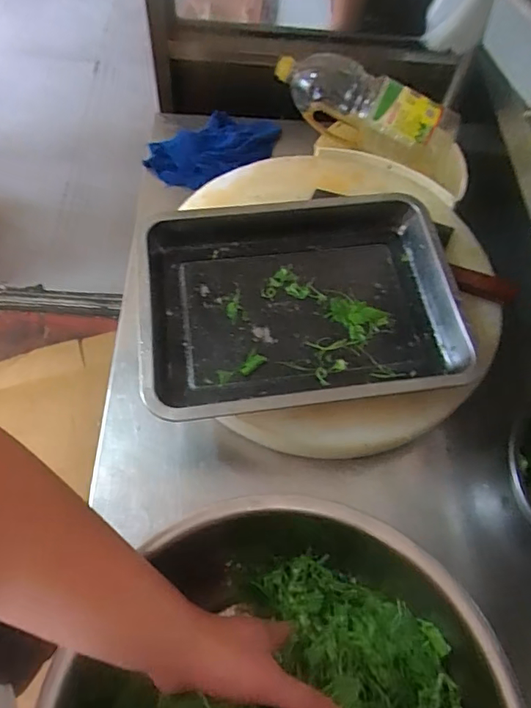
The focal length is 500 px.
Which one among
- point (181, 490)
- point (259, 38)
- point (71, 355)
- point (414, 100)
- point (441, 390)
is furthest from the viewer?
point (71, 355)

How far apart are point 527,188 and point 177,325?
583 millimetres

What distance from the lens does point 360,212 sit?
692 mm

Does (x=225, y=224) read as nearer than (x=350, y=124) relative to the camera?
Yes

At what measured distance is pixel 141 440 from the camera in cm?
63.6

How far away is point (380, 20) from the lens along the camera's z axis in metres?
0.824

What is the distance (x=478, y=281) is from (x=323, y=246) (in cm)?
21.1

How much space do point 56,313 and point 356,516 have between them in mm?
1450

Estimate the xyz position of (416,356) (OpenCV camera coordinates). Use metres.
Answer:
(0.189, 0.003, 0.629)

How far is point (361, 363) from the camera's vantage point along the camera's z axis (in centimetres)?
62.0

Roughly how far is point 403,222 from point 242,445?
374 millimetres

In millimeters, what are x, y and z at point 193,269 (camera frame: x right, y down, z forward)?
(-98, -115, 683)

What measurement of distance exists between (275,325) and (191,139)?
43.2 centimetres

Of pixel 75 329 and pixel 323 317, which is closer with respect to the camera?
pixel 323 317

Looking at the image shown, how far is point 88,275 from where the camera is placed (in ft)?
5.675

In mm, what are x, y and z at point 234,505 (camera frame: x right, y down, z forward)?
(-30, 144, 478)

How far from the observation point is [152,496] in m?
0.617

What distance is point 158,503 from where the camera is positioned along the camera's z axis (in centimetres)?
61.6

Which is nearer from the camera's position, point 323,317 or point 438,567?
point 438,567

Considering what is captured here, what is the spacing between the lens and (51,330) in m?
1.620

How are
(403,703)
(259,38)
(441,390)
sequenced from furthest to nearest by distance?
(259,38), (441,390), (403,703)

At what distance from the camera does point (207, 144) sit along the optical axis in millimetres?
873

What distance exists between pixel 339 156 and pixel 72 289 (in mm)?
1218
